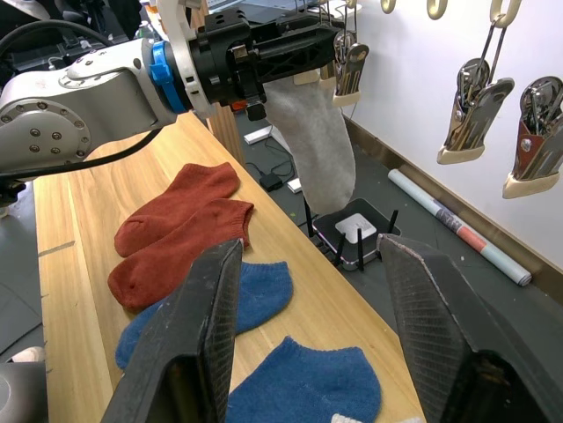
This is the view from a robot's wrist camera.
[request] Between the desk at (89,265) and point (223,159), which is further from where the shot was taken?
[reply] point (223,159)
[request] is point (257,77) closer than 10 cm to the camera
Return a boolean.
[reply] false
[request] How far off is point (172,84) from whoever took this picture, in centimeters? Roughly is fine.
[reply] approx. 24 cm
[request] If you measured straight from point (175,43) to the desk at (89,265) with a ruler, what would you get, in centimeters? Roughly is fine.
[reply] approx. 31 cm
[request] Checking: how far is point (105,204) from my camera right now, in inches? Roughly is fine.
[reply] approx. 20 in
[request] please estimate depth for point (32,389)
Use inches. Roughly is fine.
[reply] approx. 13 in
